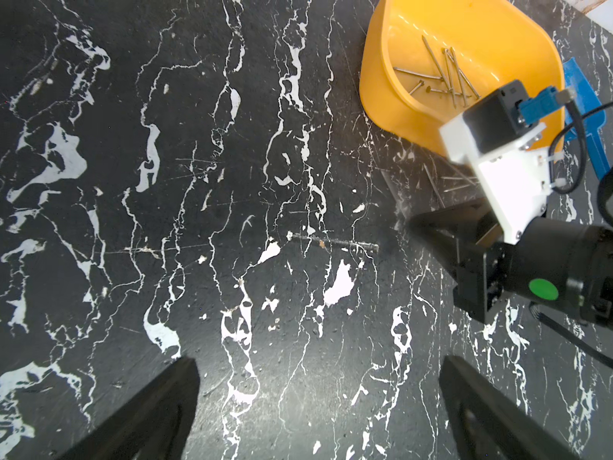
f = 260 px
Say how far pixel (x=199, y=97) is from pixel (x=198, y=121). (in centimeters) Use a full sentence.
A straight line from pixel (x=199, y=97) to pixel (x=198, y=121) would be 2.0 cm long.
Say how far pixel (x=40, y=305) is from pixel (x=145, y=330). (in centimeters) Use a full sentence.
A straight line from pixel (x=40, y=305) to pixel (x=145, y=330) would be 6.4 cm long.
Say how far pixel (x=297, y=22) is from pixel (x=479, y=401). (in centimeters) Use a full sentence.
A straight line from pixel (x=297, y=22) to pixel (x=479, y=401) would be 30.9 cm long.
Depth check: which is nearer the camera, pixel (x=40, y=305) or pixel (x=365, y=432)? Use a full sentence.
For pixel (x=40, y=305) versus pixel (x=365, y=432), closer to the camera is pixel (x=40, y=305).
Which is the more distant of pixel (x=145, y=330) and pixel (x=479, y=401)? Use a full sentence.
Between pixel (x=145, y=330) and pixel (x=479, y=401), the one lying at greater depth is pixel (x=145, y=330).
pixel (x=297, y=22) or pixel (x=198, y=121) nearer to camera
Use a full sentence.
In this photo, of pixel (x=297, y=22) and pixel (x=198, y=121), the one closer to the camera is pixel (x=198, y=121).
Camera-to-pixel (x=199, y=97) range? (in centimeters) Use a full sentence.
The depth of pixel (x=199, y=97) is 22.2 cm.
